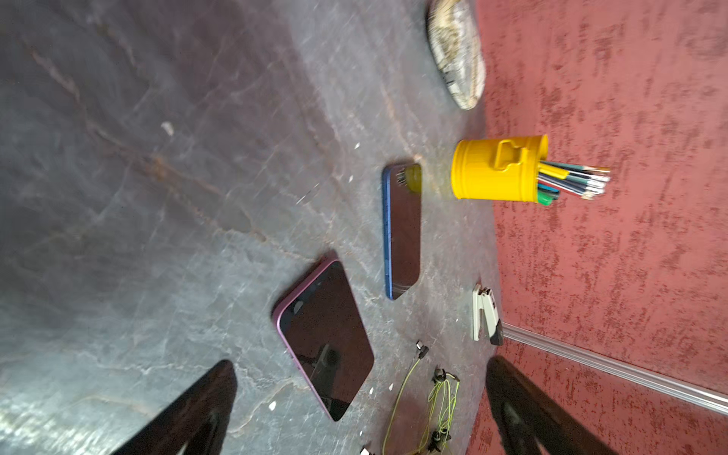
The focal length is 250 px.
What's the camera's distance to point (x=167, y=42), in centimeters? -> The camera sees point (x=167, y=42) at a depth of 12.4 cm.
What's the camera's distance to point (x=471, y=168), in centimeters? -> The camera sees point (x=471, y=168) at a depth of 38.6 cm.
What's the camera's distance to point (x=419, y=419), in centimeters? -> The camera sees point (x=419, y=419) at a depth of 42.7 cm.
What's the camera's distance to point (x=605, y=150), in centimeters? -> The camera sees point (x=605, y=150) at a depth of 45.4 cm.
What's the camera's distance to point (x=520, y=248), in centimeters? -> The camera sees point (x=520, y=248) at a depth of 69.6 cm.
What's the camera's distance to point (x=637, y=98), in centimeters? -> The camera sees point (x=637, y=98) at a depth of 39.2 cm.
